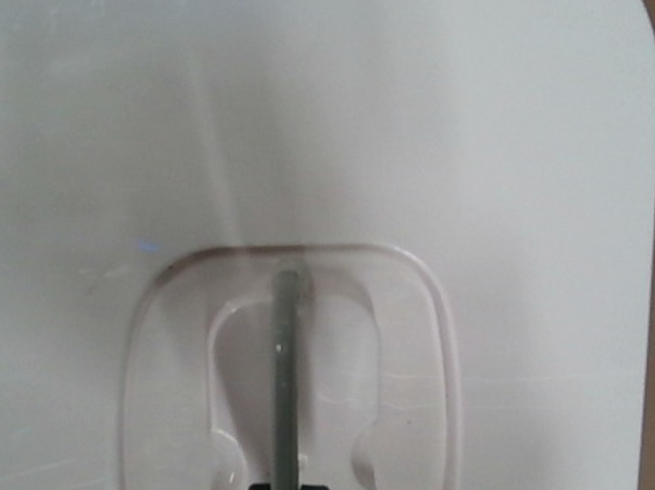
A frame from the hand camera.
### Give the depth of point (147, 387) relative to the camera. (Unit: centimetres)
16.0 centimetres

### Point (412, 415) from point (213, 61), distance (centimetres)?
11.0 centimetres

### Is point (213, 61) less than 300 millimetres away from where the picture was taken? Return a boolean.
true

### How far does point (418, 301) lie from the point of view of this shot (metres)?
0.179 metres

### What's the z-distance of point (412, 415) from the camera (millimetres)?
180 millimetres

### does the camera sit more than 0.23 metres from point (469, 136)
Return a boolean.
false

